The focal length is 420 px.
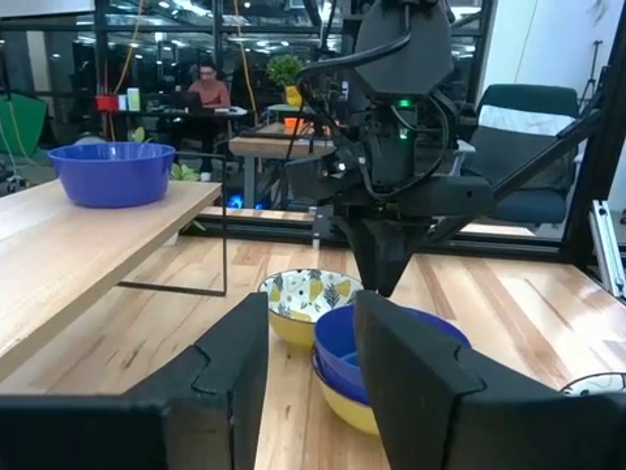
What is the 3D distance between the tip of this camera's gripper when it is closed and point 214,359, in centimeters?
4.6

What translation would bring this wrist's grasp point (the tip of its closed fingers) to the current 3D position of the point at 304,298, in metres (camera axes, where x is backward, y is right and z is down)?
(-0.385, -0.011, 0.054)

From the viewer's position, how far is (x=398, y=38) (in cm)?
28.4

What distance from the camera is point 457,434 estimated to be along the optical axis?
6.1 centimetres

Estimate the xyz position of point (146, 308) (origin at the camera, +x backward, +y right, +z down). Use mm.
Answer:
(-501, -205, 91)

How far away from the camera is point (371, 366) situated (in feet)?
0.309

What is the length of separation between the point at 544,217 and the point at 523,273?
1492 millimetres

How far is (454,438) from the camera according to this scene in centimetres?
6.2

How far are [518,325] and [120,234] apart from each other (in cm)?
46.0

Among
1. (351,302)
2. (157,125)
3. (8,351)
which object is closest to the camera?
(8,351)

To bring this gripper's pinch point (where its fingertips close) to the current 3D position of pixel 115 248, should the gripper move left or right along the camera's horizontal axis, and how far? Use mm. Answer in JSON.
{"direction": "left", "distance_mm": 142}

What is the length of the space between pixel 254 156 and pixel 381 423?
2.148 meters

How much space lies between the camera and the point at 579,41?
363.6 centimetres

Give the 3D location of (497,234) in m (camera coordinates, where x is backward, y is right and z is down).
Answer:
(-0.794, 0.332, -0.001)

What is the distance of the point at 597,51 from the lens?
364.2 centimetres

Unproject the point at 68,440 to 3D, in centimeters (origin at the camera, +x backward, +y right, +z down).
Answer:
(-3.4, -2.1, 1.8)

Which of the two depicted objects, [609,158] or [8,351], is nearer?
[8,351]

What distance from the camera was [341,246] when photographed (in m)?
0.743

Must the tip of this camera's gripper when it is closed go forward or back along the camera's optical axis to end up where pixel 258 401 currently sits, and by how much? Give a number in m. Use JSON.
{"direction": "back", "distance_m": 0.024}

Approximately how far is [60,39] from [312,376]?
445.5 cm

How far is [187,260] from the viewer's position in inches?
25.53

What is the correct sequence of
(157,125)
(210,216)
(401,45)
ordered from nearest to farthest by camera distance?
(401,45)
(210,216)
(157,125)

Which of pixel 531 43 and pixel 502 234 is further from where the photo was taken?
pixel 531 43

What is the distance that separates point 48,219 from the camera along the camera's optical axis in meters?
0.338

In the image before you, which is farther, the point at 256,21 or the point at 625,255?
the point at 256,21

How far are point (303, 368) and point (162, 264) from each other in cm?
32.3

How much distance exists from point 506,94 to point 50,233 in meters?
2.349
